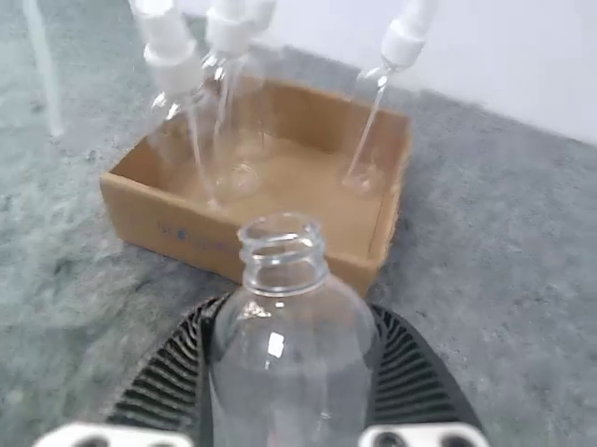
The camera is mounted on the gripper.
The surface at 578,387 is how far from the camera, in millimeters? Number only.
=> 228
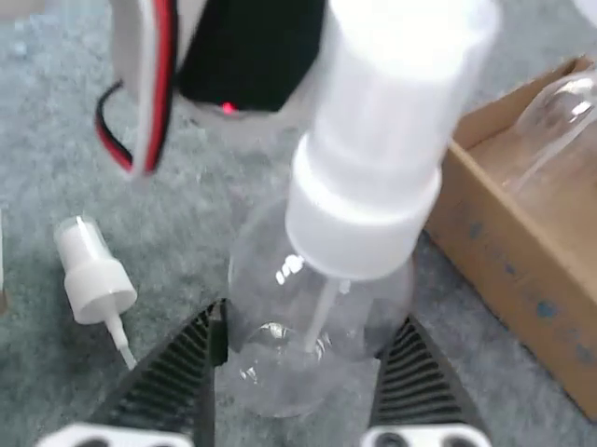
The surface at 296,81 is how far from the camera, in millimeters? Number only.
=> 89
